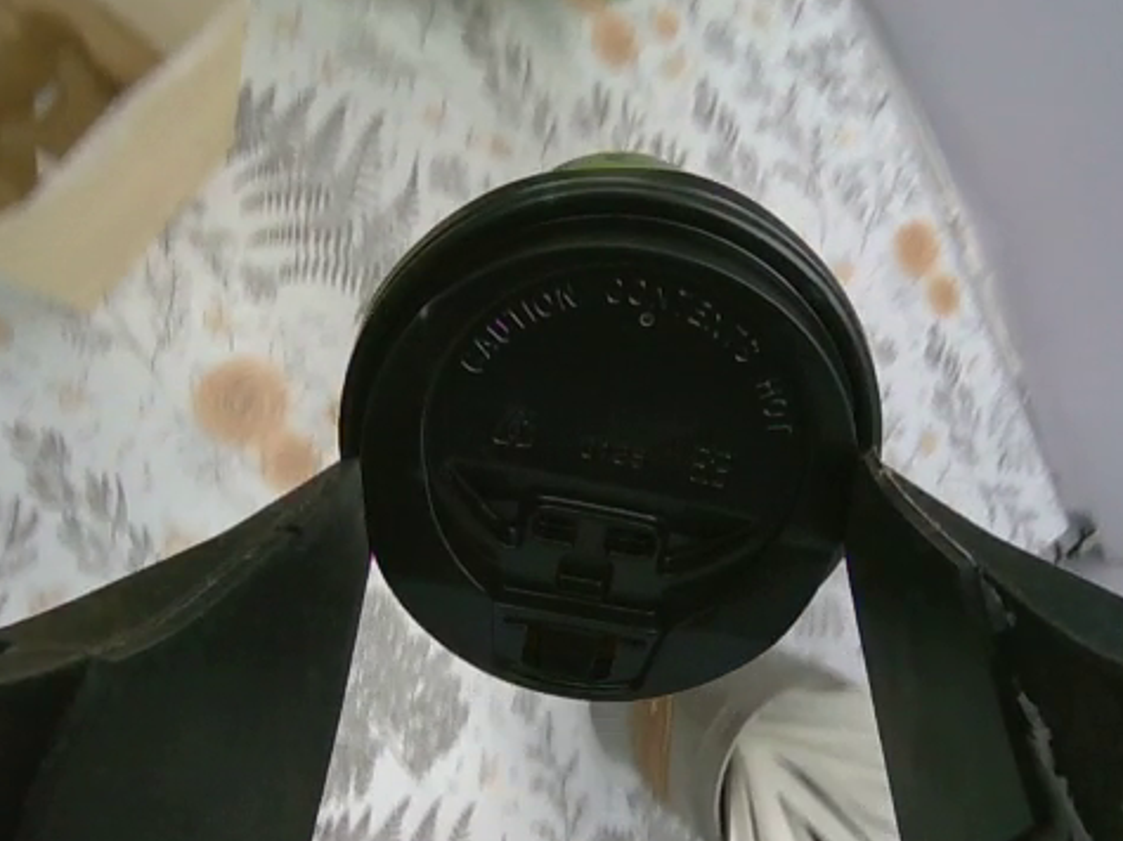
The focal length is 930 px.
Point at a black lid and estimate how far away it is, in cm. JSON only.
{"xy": [611, 398], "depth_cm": 14.1}
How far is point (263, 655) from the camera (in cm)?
9.9
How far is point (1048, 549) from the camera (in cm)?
70.3
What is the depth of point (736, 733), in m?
0.430
